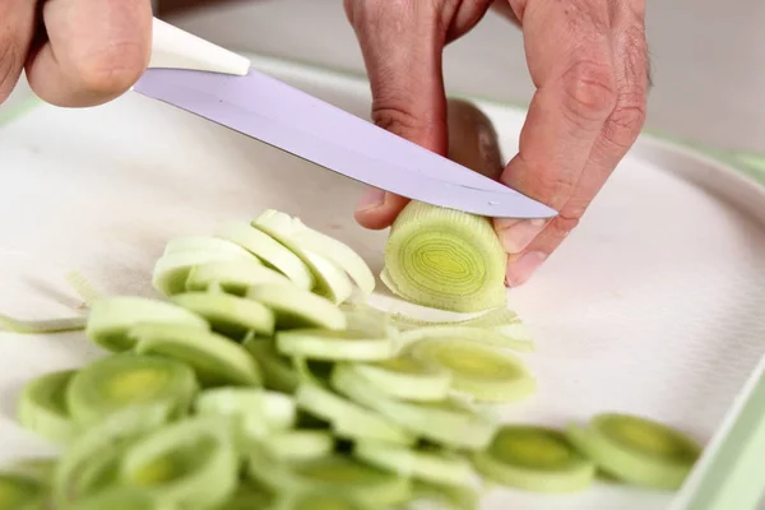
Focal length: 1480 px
[request] what is distance of the knife to the camera
Tell me briefly.
[reply] Depth: 17.2 inches.
[request] Is the cut end of leek's width bigger than 3 inches?
[reply] no
[request] Q: distance between the cut end of leek seen at (x=445, y=259) and the white knife handle seen at (x=191, y=52)? Tell me briefly.
[reply] Close to 3.8 inches.
